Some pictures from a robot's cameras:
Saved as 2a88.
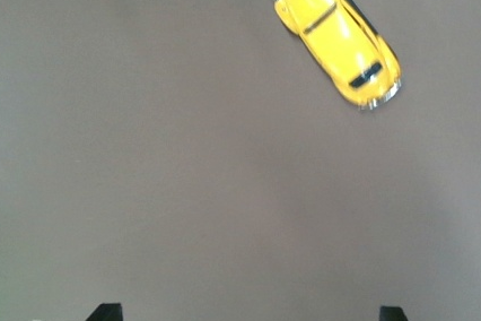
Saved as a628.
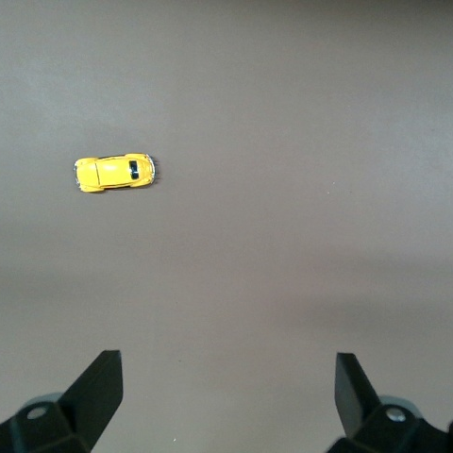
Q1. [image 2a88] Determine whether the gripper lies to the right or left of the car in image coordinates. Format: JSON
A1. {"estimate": "left"}

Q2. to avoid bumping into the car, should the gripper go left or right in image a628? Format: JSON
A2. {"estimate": "right"}

